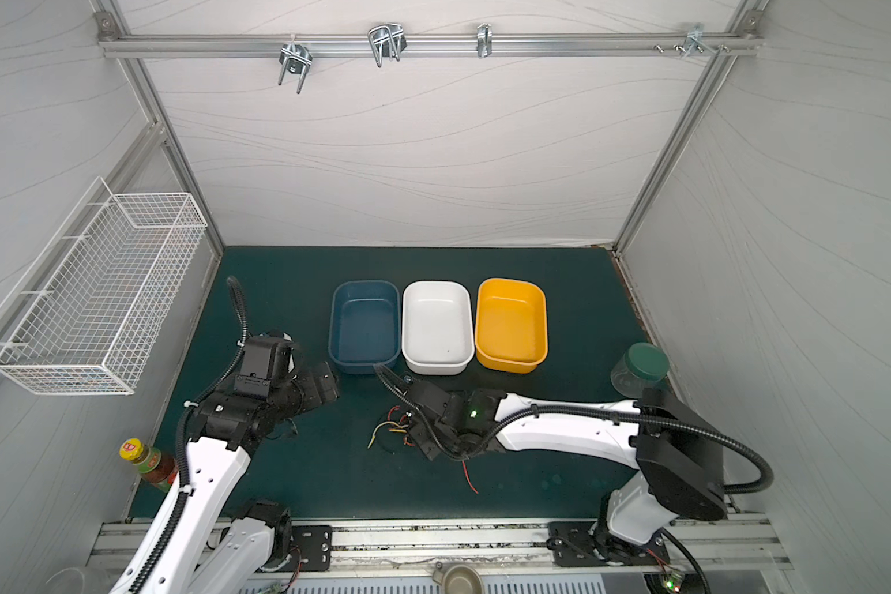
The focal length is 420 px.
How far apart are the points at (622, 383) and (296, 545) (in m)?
0.756
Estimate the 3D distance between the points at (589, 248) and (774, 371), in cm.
58.8
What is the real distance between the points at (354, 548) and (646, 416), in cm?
56.8
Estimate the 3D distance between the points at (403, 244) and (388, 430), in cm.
58.6
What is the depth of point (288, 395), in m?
0.630
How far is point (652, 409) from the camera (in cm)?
46.5
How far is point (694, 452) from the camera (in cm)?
47.1
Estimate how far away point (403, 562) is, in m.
0.738
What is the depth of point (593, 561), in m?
0.735
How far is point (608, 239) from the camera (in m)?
1.267
